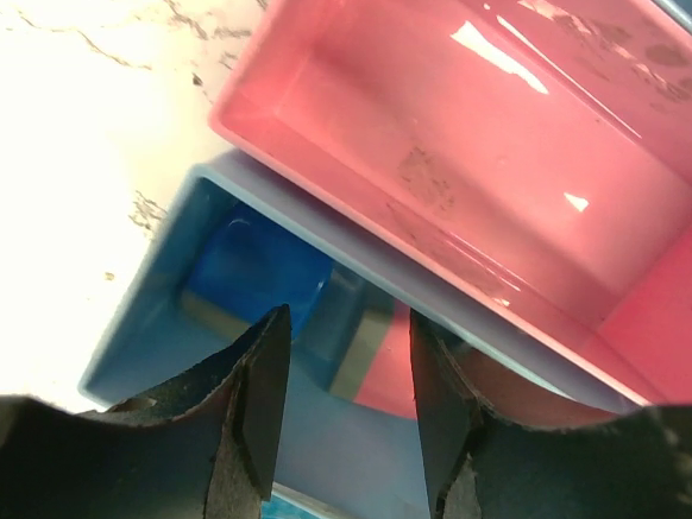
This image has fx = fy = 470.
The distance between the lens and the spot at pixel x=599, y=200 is 178 millimetres.
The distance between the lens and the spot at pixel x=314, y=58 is 162 millimetres.
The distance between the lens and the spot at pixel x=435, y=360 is 100 millimetres.
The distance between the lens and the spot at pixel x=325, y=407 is 174 millimetres.
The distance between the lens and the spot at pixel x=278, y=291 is 178 millimetres.
